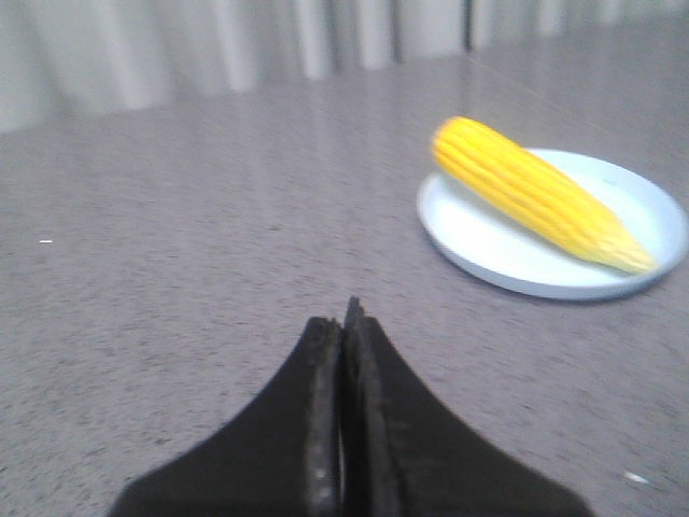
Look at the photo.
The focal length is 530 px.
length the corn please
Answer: About 18.3 cm
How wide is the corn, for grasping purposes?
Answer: About 4.4 cm
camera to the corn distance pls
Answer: About 37.7 cm
